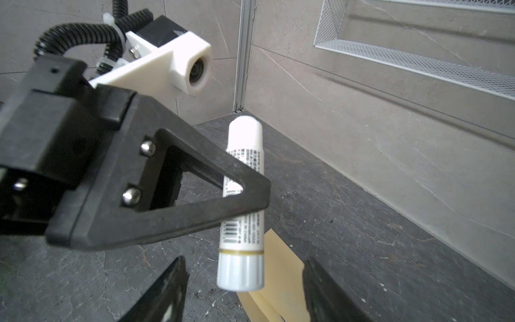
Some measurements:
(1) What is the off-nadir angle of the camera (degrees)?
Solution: 51
